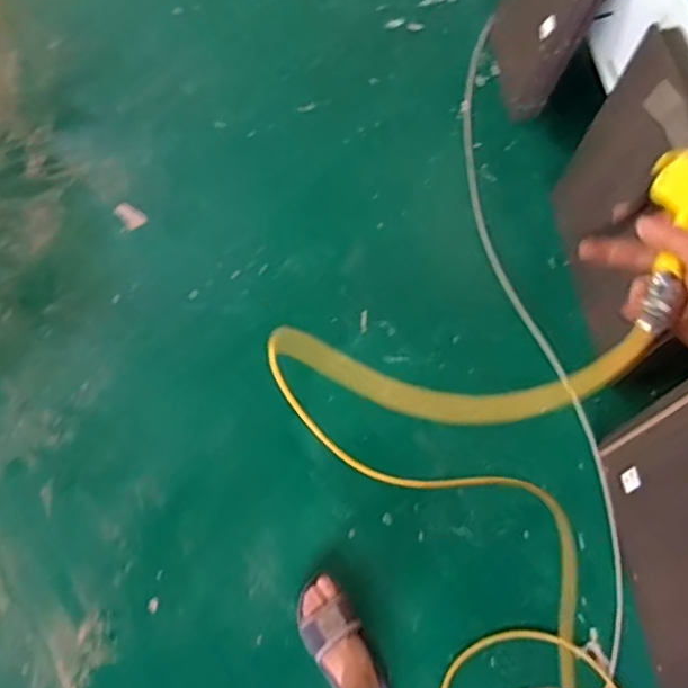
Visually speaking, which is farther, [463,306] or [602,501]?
[463,306]

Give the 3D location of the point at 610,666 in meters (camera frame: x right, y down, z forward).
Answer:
(0.552, 0.660, 1.409)

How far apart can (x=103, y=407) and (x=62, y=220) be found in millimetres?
579

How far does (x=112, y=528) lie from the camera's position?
1487 mm

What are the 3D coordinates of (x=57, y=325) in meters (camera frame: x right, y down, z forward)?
(-0.735, -0.053, 1.698)

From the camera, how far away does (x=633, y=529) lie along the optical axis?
145.0cm

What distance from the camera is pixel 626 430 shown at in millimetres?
1476

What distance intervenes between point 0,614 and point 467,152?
1.69 meters

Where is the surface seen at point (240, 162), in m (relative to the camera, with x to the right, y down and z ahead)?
(-0.315, -0.559, 1.983)

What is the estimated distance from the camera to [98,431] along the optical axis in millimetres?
1664

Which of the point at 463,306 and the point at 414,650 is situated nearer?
the point at 414,650

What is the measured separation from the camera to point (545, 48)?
6.111 ft

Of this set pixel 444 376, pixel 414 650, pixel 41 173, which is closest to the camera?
pixel 414 650

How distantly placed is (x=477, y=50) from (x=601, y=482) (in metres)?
1.40

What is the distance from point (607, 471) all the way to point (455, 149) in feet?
3.37

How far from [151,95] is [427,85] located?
0.88 meters

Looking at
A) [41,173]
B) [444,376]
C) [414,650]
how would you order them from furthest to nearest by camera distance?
[41,173] > [444,376] > [414,650]

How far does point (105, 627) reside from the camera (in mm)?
1425

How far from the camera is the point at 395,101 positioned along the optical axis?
6.783ft

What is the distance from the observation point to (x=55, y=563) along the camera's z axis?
1.46 metres

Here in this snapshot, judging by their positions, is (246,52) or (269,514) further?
(246,52)

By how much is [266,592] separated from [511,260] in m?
1.04

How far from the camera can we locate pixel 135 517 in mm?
1496
